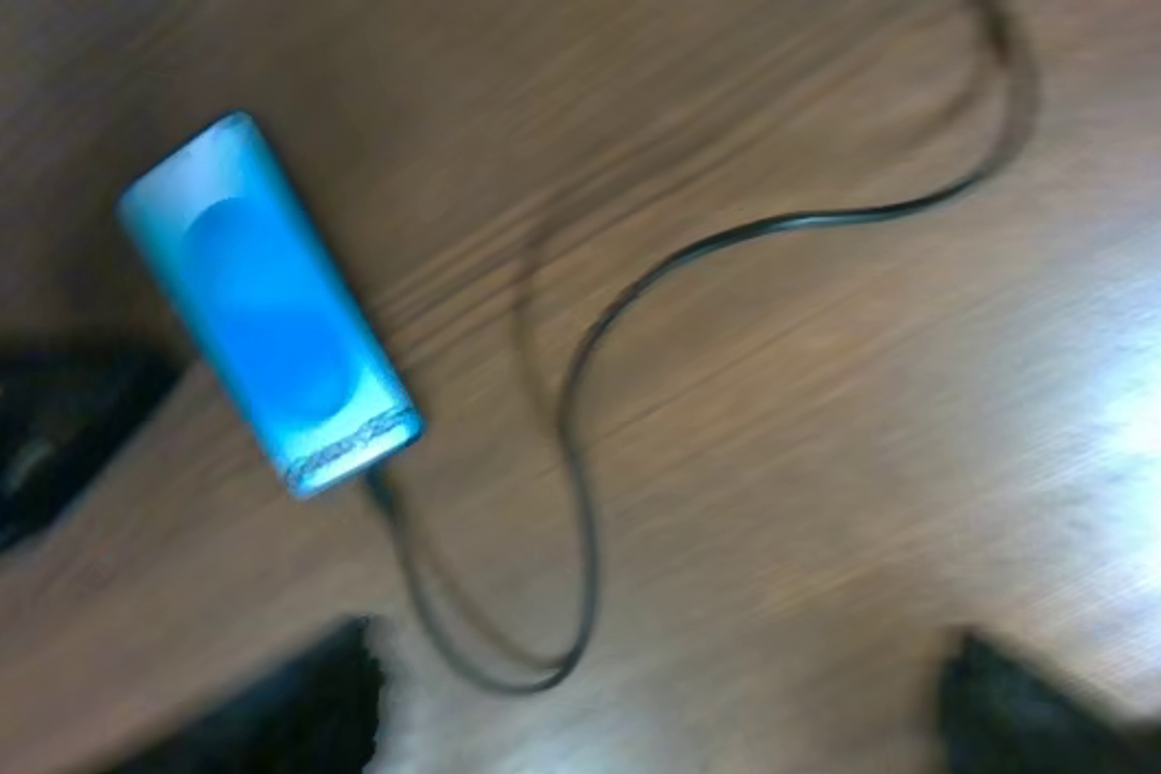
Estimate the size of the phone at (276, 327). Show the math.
Actual span ≈ 15.6 cm
Edge pixels: (177, 151), (357, 470)
Apparent span = √((357 − 177)² + (470 − 151)²) = 366 px
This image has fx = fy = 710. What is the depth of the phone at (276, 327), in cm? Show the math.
Distance from the camera = focal length × actual span / apparent span = 710 × 15.6 / 366 = 30.3 cm
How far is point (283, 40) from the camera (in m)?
0.298
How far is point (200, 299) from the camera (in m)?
0.313
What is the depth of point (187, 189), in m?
0.305
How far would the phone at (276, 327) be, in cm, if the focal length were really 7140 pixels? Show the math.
Distance from the camera = focal length × actual span / apparent span = 7140 × 15.6 / 366 = 304.3 cm
